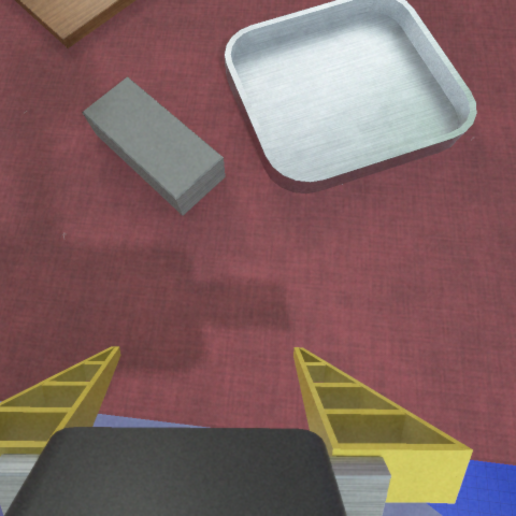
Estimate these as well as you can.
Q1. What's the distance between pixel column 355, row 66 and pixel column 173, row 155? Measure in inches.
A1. Around 5.9 inches

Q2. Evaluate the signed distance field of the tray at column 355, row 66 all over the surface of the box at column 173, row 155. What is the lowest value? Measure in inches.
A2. Around 1.0 inches

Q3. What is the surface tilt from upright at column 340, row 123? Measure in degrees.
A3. Around 90°

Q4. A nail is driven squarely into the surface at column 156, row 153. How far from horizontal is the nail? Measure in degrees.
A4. Around 90°

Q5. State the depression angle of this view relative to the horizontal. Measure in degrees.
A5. Around 73°

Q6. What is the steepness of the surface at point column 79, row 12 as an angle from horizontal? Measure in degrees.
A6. Around 0°

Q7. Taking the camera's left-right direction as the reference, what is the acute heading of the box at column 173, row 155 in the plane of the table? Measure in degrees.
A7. Around 43°

